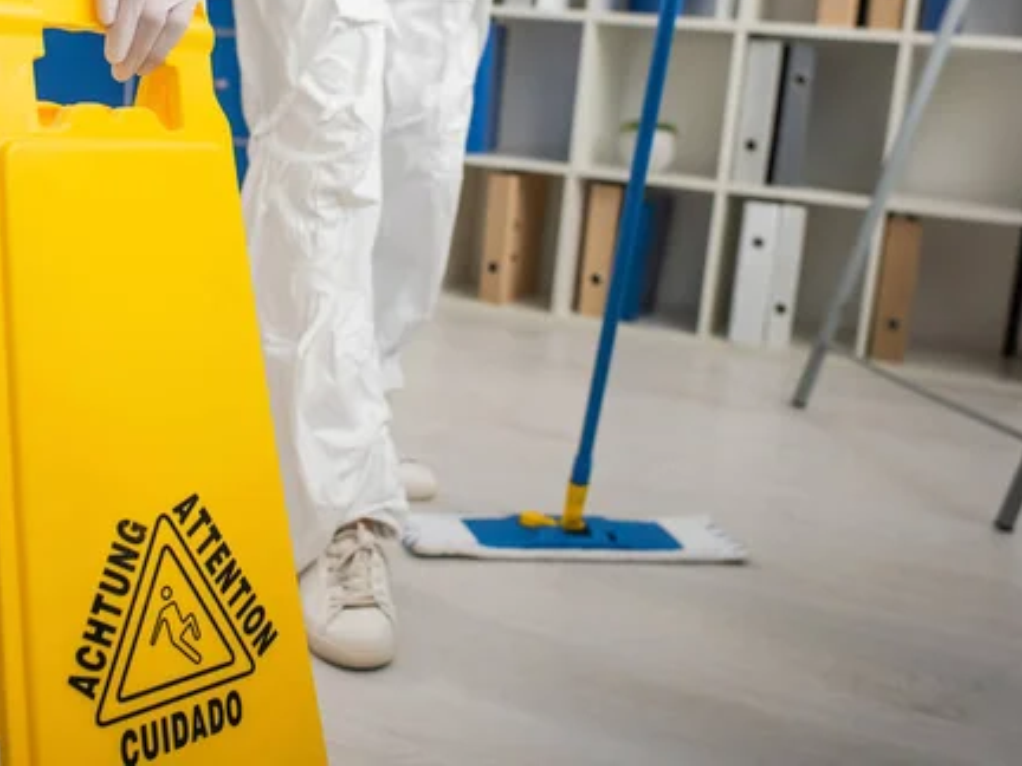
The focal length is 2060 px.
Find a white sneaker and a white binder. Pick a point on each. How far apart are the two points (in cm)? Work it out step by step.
White sneaker: pixel (351, 601), depth ≈ 271.2 cm
White binder: pixel (786, 275), depth ≈ 424.9 cm
Gap across the image ≈ 100.3 cm
Depth gap = 424.9 − 271.2 = 153.7 cm
Distance = √(gap across the image² + depth gap²) = √(100.3² + 153.7²) = 183.5 cm
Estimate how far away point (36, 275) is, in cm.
221.4
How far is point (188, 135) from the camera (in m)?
2.322
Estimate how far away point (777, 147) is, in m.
4.301
